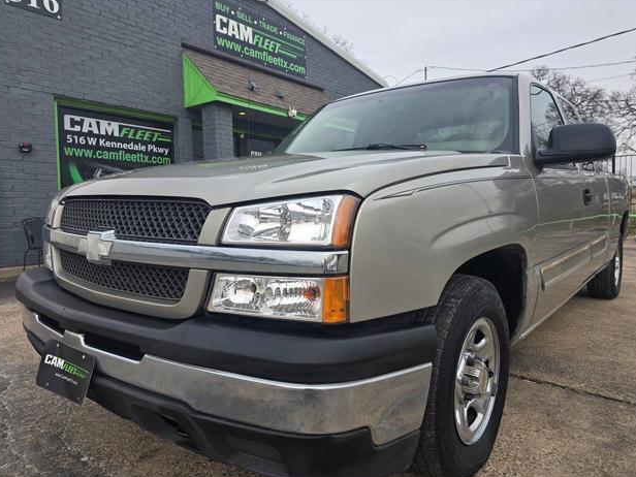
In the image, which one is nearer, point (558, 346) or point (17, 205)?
point (558, 346)

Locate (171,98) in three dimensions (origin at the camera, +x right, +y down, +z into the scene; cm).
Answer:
(-269, -257, 870)

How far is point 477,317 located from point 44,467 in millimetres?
1955

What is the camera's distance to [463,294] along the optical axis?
1.73 m

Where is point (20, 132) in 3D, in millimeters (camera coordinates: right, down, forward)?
(-4304, -1529, 6844)

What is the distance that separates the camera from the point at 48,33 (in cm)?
707

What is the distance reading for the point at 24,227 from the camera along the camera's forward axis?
6.70m

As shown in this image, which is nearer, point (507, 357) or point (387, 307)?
point (387, 307)

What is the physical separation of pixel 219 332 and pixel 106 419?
1545 mm

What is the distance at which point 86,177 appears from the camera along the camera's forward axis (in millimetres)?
7745

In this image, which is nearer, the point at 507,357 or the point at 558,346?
the point at 507,357

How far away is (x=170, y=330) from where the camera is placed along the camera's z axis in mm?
1458

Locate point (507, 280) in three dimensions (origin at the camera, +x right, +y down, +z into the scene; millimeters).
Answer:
(962, 212, 2385)

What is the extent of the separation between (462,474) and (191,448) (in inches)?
39.8

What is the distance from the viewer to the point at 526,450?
2.11m

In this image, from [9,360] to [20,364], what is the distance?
0.47ft

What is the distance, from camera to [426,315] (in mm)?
1597

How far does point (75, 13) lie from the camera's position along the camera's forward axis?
24.1ft

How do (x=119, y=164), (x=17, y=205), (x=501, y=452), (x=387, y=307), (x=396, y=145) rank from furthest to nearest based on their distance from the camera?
1. (x=119, y=164)
2. (x=17, y=205)
3. (x=396, y=145)
4. (x=501, y=452)
5. (x=387, y=307)

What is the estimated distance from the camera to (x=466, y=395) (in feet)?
6.36

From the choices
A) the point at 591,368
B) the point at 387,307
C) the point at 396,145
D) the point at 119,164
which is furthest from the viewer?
the point at 119,164

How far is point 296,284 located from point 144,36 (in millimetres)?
8298

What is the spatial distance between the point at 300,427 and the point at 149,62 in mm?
8401
